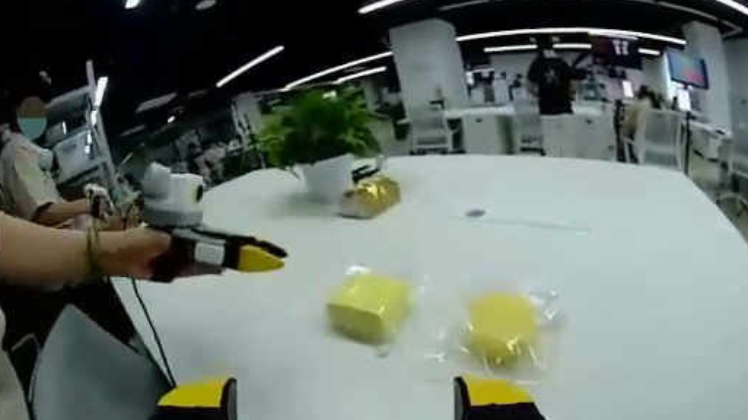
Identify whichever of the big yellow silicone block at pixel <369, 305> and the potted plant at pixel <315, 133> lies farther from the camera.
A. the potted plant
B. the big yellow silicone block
A
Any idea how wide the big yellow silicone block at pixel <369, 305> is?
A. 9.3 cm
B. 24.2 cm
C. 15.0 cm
A
